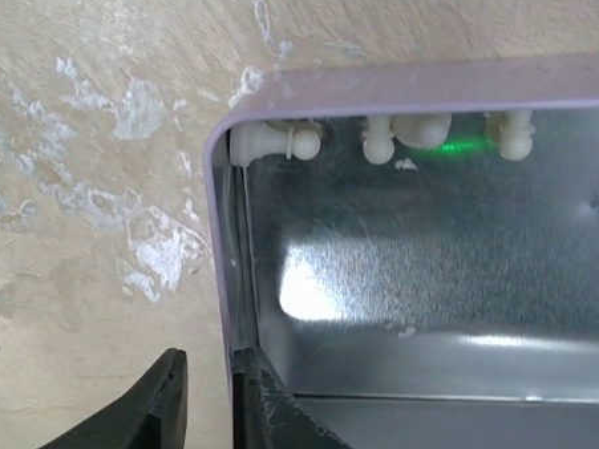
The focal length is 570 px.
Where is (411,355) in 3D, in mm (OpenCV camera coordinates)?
(38, 45, 198)

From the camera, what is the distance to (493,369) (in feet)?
0.65

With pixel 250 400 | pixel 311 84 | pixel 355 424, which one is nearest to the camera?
pixel 250 400

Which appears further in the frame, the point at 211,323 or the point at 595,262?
the point at 211,323

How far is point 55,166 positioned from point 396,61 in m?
0.11

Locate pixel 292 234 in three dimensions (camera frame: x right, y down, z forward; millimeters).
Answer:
(-3, 3, 183)

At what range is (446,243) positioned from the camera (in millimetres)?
180

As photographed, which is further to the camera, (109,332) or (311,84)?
(109,332)

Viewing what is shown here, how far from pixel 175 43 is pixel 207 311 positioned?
0.09 m

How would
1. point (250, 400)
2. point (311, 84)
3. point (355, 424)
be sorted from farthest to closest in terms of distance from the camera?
point (355, 424), point (311, 84), point (250, 400)

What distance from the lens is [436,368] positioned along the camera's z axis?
7.83 inches

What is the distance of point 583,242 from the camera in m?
0.18

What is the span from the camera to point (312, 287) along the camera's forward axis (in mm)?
190

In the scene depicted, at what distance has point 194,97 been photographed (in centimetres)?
17.1

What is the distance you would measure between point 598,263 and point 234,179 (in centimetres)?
11.3

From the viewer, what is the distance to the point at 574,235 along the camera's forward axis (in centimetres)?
17.7

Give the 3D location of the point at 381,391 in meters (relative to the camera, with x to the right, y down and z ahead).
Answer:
(0.029, 0.060, 0.204)

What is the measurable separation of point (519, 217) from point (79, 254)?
14.4 cm

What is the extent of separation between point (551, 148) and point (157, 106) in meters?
0.11

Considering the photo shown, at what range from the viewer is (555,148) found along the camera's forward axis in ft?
0.55

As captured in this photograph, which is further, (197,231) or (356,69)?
(197,231)

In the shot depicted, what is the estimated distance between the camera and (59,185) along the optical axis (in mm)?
184

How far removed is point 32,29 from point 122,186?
53 mm
